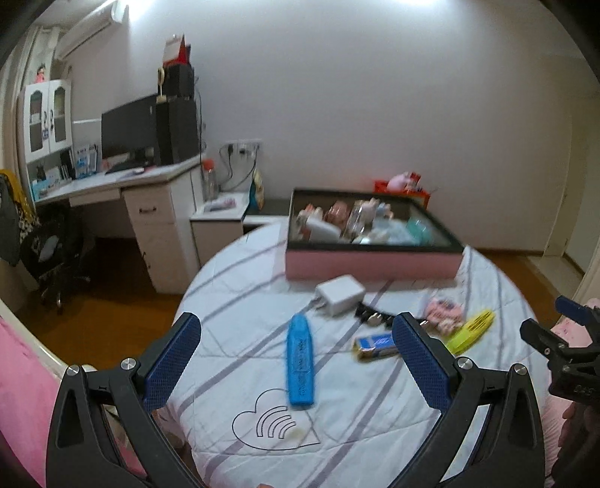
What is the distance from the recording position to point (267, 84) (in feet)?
3.661

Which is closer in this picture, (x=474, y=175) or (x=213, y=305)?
(x=213, y=305)

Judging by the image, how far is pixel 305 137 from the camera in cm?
129.0

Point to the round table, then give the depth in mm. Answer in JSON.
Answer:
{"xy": [232, 270], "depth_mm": 322}

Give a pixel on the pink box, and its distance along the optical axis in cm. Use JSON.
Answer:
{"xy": [371, 263], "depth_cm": 30.0}

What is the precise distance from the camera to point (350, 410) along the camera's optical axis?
154mm

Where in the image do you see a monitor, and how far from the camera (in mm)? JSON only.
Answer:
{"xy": [129, 127], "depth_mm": 1053}

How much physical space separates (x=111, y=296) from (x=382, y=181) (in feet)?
6.546

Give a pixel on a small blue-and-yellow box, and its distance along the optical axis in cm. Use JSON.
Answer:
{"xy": [374, 346], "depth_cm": 20.2}

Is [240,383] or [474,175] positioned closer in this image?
[240,383]

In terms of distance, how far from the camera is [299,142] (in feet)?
4.282

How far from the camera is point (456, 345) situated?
7.57 inches

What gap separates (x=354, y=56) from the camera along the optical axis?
1.005m

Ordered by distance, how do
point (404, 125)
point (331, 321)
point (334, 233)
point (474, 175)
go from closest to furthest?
point (331, 321) < point (334, 233) < point (404, 125) < point (474, 175)

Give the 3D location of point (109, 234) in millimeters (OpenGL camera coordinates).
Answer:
(-1786, 123, -1712)

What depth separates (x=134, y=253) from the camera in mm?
1623

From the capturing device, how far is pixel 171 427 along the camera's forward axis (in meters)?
0.126

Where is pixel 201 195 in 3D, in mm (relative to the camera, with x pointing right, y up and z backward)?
(-558, 315, -1299)

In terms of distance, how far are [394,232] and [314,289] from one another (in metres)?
0.178

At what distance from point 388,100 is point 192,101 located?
1.181 m

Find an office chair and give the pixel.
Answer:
(49, 248)

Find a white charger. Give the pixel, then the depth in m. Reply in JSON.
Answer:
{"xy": [339, 294], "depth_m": 0.260}

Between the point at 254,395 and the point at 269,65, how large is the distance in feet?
4.901
